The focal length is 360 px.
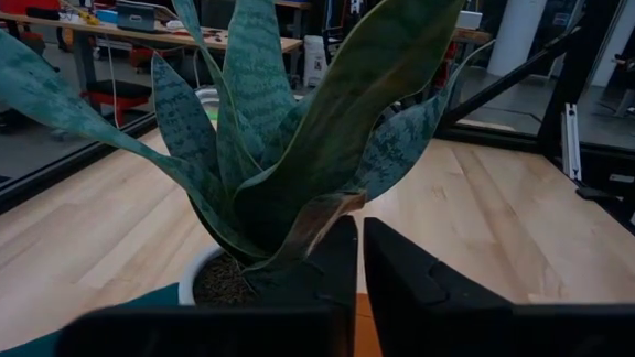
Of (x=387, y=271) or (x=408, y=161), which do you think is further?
(x=408, y=161)

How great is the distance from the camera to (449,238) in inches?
15.59

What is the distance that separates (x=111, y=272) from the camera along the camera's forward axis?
30.0 centimetres

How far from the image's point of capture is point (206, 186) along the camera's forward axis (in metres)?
0.13

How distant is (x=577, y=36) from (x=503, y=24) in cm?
506.2

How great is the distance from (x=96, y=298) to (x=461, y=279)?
293 mm

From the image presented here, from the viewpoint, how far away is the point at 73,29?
7.443 feet

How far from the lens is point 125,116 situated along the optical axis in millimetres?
2920

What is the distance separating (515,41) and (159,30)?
15.139ft

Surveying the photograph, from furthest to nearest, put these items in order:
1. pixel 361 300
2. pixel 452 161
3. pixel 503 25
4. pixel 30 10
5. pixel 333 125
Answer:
pixel 503 25 → pixel 30 10 → pixel 452 161 → pixel 361 300 → pixel 333 125

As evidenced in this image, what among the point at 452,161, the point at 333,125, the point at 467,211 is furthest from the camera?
the point at 452,161

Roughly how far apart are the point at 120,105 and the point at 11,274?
2.88 meters

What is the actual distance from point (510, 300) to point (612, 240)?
0.749 feet

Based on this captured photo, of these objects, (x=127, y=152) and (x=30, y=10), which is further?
(x=30, y=10)

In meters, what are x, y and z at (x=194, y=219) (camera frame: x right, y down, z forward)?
(-0.128, 0.043, 0.377)

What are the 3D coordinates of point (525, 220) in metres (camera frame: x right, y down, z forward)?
(0.268, 0.055, 0.451)

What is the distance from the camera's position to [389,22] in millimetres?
88

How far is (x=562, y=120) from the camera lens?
0.67m

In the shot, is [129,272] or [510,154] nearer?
[129,272]

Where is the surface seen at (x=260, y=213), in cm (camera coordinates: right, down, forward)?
(-2.0, 1.2, 12.5)

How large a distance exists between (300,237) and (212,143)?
0.05 metres

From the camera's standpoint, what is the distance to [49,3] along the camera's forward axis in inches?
94.83

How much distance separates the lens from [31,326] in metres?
0.25
